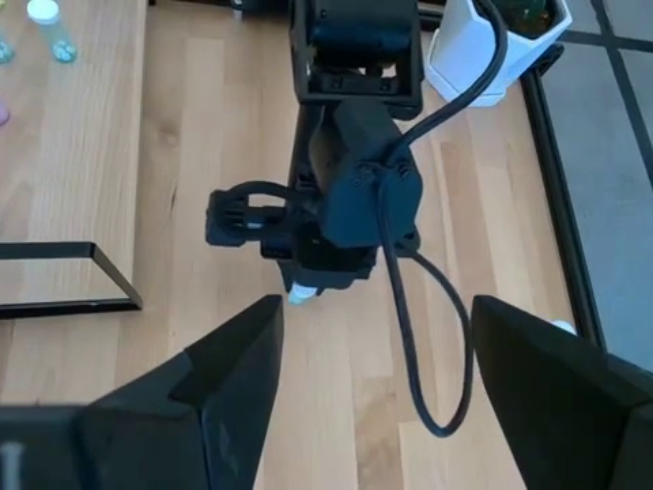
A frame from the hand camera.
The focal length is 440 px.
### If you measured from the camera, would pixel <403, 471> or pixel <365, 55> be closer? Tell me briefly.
Pixel <365, 55> is the nearer one.

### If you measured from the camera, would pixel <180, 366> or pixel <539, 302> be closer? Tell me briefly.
Pixel <180, 366> is the nearer one.

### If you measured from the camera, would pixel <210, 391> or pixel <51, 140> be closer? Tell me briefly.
Pixel <210, 391> is the nearer one.

